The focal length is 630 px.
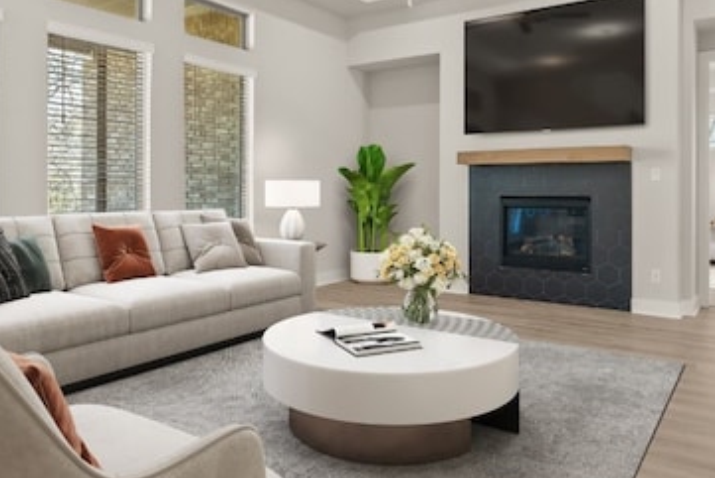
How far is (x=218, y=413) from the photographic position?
301 centimetres

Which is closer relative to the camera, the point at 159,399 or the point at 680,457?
the point at 680,457

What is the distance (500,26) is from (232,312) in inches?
155

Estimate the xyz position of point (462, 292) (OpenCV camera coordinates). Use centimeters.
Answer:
(107, 53, 645)

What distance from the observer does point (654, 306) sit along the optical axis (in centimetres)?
540

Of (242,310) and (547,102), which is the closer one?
(242,310)

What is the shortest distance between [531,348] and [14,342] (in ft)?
9.84

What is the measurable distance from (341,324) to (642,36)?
403 centimetres

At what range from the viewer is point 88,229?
164 inches

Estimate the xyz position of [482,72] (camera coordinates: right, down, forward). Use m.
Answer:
(1.27, -1.70, 6.24)

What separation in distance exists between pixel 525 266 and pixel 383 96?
2.80 metres

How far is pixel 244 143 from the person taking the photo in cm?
603

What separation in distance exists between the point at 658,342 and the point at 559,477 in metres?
2.45

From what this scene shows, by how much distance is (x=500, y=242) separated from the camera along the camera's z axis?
20.4 feet

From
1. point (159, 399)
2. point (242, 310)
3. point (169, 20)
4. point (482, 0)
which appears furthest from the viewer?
point (482, 0)

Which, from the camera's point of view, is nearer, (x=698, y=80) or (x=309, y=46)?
(x=698, y=80)

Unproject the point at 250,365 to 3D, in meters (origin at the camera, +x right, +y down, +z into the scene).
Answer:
(-0.63, 0.74, 3.77)

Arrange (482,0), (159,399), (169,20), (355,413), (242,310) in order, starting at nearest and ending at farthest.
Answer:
(355,413)
(159,399)
(242,310)
(169,20)
(482,0)

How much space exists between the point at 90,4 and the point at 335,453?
12.7ft

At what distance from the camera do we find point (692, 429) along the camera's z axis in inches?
112

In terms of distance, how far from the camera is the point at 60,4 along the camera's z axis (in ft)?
14.3

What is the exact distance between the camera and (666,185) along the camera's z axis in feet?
17.4

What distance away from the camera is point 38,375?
1281 millimetres
